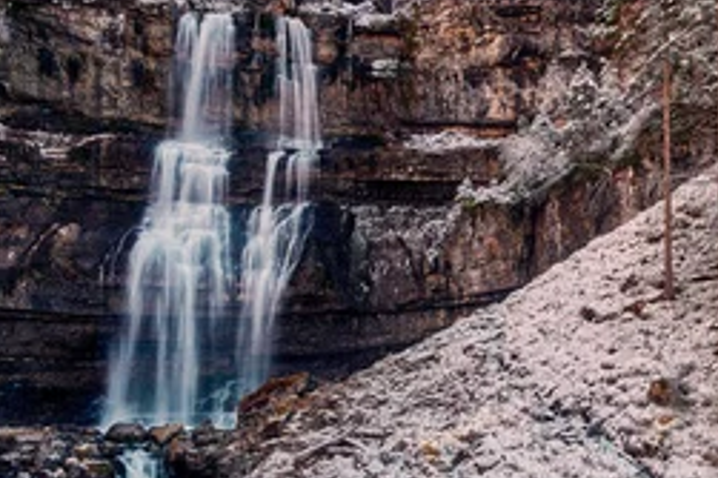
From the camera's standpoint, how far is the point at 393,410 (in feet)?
73.8

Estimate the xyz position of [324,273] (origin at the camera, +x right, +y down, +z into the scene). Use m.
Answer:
(-1.34, 1.71, 33.72)

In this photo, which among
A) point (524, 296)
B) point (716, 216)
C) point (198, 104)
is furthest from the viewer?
point (198, 104)

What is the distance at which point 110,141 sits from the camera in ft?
114

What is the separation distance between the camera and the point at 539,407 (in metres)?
18.9

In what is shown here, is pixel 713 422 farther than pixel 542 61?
No

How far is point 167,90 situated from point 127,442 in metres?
16.7

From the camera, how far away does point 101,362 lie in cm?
3383

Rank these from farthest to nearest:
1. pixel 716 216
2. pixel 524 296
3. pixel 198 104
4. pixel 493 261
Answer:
pixel 198 104, pixel 493 261, pixel 524 296, pixel 716 216

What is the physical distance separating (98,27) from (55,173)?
7.06 meters

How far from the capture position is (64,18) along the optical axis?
1432 inches

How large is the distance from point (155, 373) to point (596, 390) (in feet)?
70.1

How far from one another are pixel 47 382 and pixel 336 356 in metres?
11.9

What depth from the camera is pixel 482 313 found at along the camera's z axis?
26.8m

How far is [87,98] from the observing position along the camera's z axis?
120 feet

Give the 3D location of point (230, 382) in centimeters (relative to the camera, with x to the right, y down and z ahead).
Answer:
(-557, 655, 3402)

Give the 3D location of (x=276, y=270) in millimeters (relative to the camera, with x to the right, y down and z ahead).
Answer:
(-3418, 1602, 33847)

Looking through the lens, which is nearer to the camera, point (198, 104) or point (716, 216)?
point (716, 216)

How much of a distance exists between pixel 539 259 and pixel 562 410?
11644mm

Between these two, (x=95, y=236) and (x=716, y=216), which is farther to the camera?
(x=95, y=236)

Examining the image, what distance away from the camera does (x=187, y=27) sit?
37.2m

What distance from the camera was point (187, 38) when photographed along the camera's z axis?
37.2 metres

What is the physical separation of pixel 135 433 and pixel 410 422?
11.6 metres
